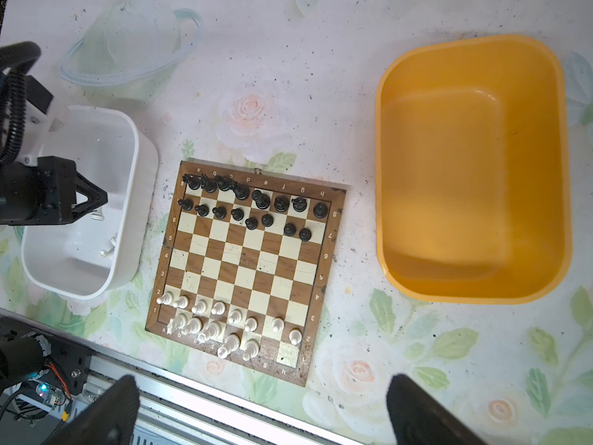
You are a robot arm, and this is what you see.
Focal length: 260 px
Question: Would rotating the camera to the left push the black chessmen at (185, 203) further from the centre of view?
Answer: no

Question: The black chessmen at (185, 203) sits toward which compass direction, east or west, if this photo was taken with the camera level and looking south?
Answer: east

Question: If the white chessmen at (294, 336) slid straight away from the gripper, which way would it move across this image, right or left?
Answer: right

